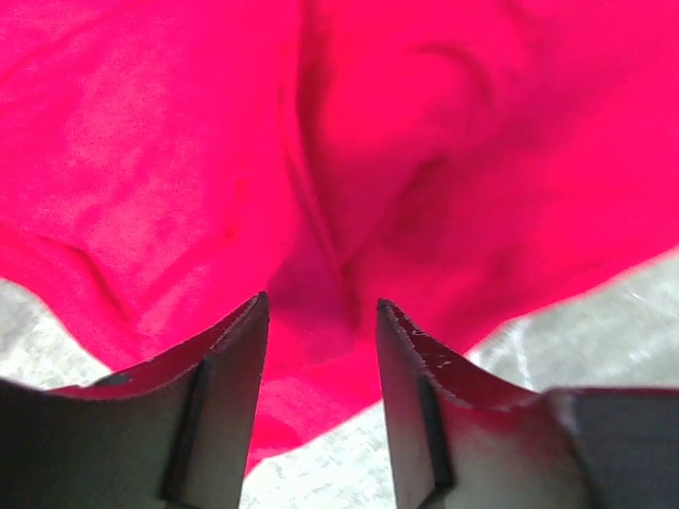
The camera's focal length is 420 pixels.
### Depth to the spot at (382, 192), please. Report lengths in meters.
0.159 m

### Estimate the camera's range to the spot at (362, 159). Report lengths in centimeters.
15.5 cm

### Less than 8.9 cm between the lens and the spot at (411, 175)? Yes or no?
no

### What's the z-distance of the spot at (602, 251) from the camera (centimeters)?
16.0 cm

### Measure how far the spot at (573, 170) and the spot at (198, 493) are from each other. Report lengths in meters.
0.152 m

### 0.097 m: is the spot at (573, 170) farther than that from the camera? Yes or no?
yes

